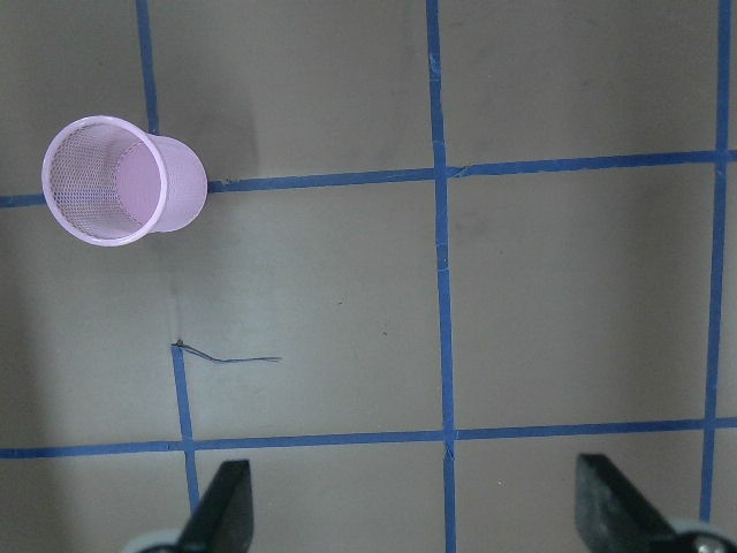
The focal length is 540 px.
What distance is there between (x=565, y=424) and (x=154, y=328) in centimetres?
38.8

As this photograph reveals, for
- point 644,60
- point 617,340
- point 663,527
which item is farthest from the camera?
point 617,340

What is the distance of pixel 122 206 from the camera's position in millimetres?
471

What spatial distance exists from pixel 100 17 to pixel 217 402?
35.2 centimetres

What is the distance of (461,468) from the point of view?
1.647 ft

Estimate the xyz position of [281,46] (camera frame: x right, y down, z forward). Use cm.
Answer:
(-7.5, -19.4, 45.1)

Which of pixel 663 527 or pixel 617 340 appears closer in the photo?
pixel 663 527

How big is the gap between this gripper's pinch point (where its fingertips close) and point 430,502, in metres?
0.385

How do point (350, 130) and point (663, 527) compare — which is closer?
point (663, 527)

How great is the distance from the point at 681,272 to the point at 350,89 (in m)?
0.328

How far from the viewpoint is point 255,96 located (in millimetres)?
458

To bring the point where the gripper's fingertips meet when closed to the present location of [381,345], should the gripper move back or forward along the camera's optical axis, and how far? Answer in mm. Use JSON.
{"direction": "forward", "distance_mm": 327}

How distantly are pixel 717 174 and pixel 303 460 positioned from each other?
1.466 ft

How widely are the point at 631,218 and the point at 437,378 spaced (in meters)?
0.220

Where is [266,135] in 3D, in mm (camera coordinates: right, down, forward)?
(-90, -122, 462)

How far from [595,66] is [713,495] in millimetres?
407

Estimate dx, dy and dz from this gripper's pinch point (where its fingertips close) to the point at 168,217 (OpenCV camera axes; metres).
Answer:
(-0.162, -0.102, 0.239)

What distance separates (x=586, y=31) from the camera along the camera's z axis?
441 millimetres

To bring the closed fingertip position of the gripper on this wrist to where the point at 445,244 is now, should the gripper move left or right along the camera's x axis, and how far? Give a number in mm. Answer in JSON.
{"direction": "right", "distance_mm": 53}

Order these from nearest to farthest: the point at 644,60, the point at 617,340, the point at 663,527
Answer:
1. the point at 663,527
2. the point at 644,60
3. the point at 617,340

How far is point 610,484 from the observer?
0.126 meters

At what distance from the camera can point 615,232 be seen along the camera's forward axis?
18.28 inches

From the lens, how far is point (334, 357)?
19.30 inches

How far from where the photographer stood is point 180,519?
52.0cm

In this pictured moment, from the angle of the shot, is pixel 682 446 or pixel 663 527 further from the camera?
pixel 682 446

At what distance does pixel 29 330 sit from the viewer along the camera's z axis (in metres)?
0.496

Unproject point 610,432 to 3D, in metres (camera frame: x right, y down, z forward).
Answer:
(0.221, 0.143, 0.492)
